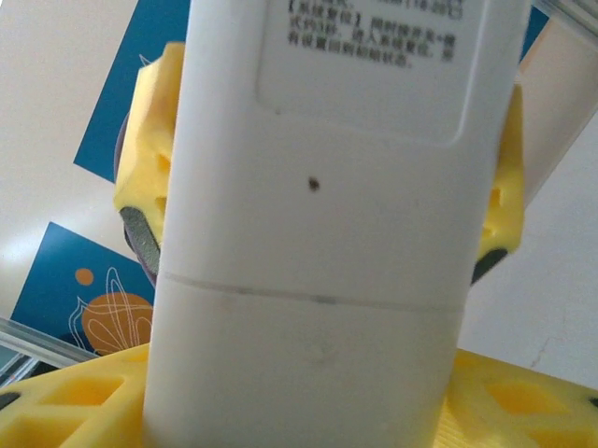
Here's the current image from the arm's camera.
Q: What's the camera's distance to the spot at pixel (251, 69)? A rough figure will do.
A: Around 5 cm.
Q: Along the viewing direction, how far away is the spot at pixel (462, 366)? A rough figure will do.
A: Around 7 cm.
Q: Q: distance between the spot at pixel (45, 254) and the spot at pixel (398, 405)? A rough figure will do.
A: Around 81 cm.
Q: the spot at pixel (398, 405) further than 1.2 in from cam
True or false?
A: True.
